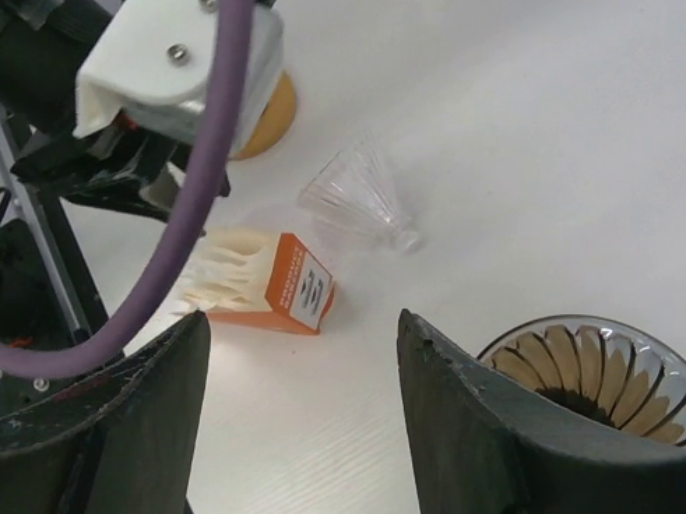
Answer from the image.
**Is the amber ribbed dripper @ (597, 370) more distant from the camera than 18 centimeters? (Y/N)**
Y

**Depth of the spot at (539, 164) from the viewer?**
~48.8 centimeters

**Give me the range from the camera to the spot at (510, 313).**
~44.7 centimeters

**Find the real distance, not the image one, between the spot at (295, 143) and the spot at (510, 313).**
~25.8 centimeters

